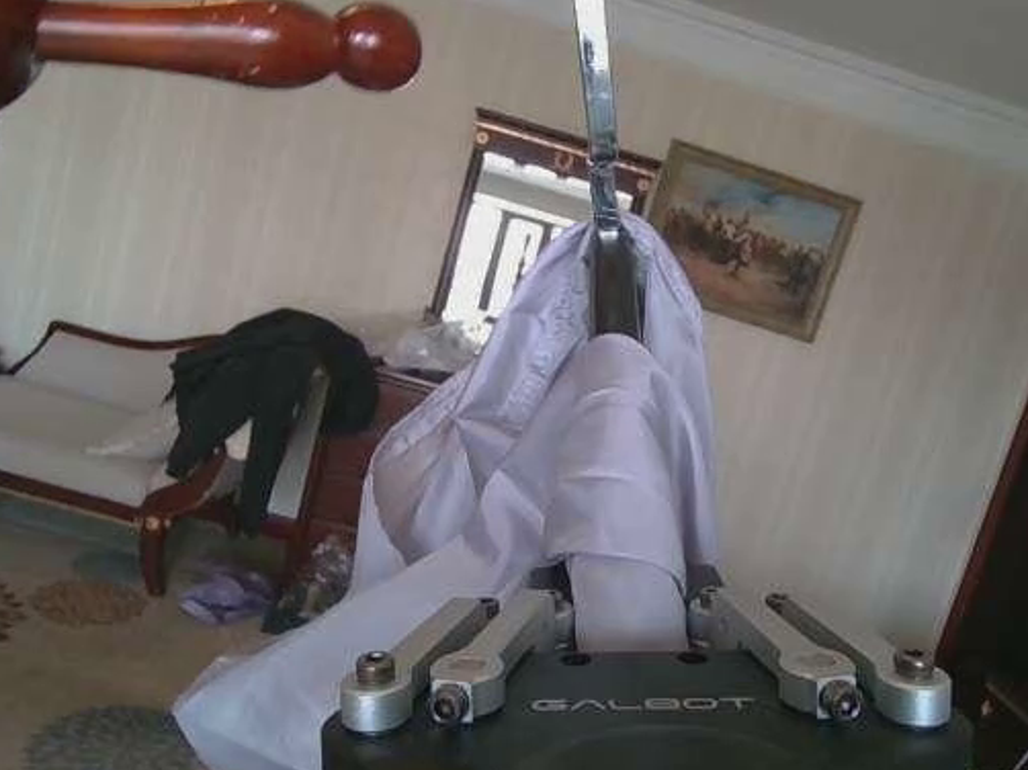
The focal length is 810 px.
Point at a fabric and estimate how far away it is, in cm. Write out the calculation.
Location: (246, 375)
Endpoints: (181, 478), (337, 328)
Size in pixels = sqrt((337 - 181)^2 + (478 - 328)^2) = 216 px
True size: about 69.4 cm
Distance from the camera = focal length * true size / size in pixels = 810 * 69.4 / 216 = 260.3 cm
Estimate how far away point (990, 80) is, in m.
3.059
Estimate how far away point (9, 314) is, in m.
3.218
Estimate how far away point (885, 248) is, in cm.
333.1
